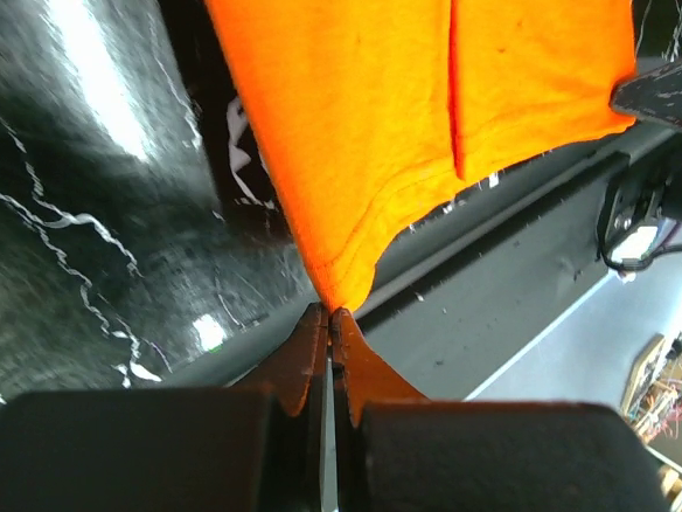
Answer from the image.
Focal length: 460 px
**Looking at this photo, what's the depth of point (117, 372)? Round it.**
~15 cm

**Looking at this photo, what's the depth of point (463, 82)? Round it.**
~19 cm

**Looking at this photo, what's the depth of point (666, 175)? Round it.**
~37 cm

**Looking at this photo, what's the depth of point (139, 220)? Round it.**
~14 cm

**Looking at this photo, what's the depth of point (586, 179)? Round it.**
~32 cm

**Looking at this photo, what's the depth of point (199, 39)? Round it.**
~13 cm

